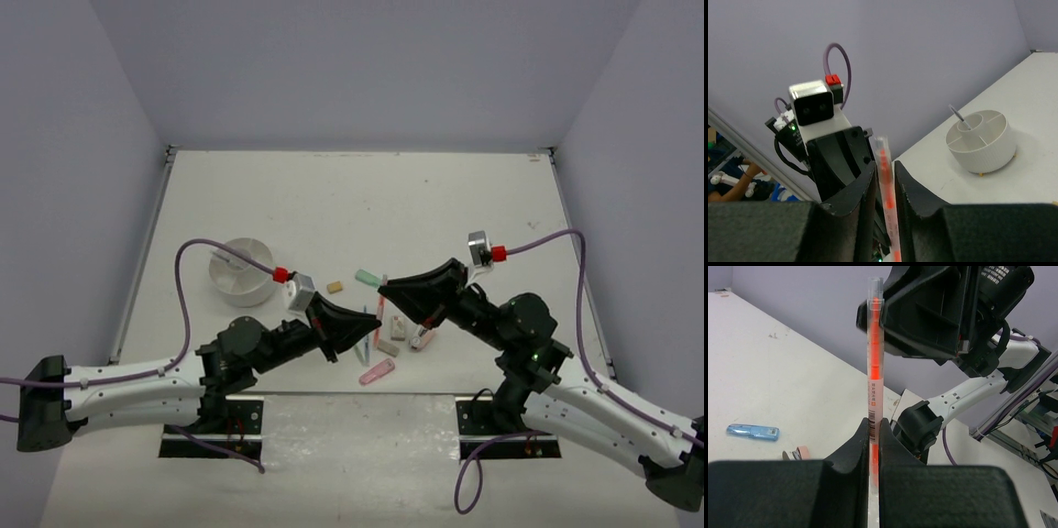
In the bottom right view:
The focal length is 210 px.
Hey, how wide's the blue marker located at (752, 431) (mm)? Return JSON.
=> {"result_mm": 24}
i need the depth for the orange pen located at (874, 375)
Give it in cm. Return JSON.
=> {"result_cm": 12.6}
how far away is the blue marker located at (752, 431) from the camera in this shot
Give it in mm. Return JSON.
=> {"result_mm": 390}
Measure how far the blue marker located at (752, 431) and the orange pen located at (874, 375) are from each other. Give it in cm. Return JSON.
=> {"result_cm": 36.4}
